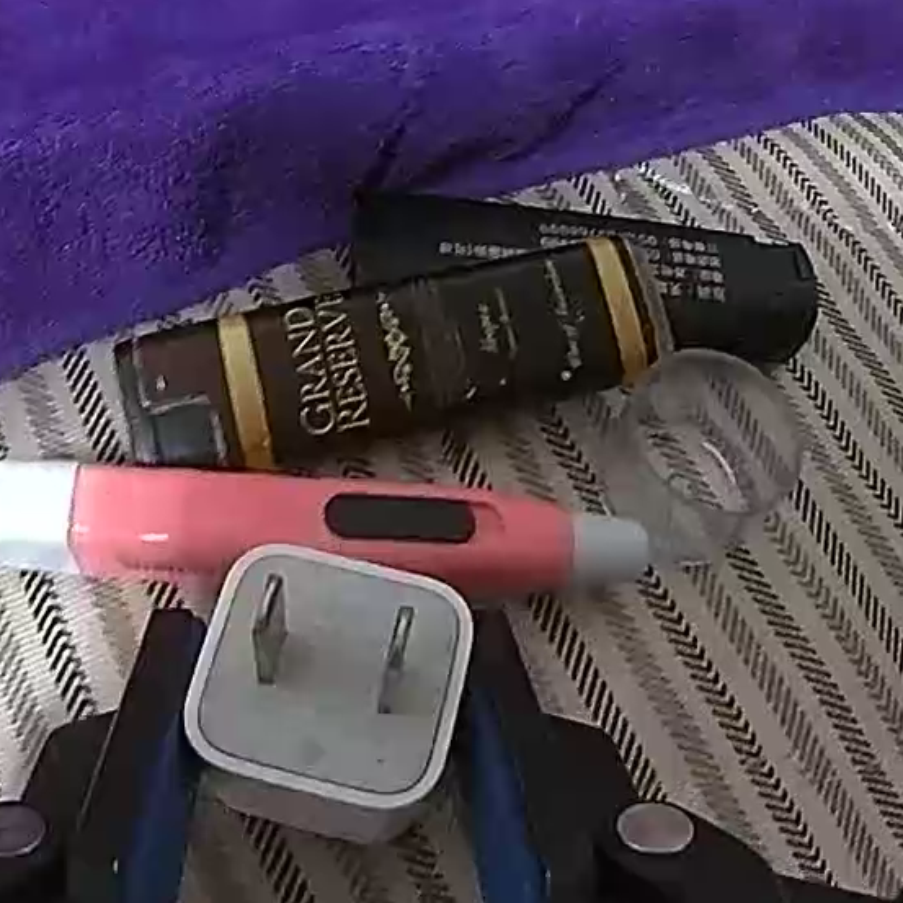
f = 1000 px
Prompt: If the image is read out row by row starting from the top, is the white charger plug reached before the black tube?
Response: no

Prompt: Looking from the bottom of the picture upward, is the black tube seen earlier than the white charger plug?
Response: no

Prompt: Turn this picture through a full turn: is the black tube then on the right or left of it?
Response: right

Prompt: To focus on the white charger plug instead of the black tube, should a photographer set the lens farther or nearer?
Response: nearer

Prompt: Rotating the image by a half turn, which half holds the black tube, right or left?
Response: left

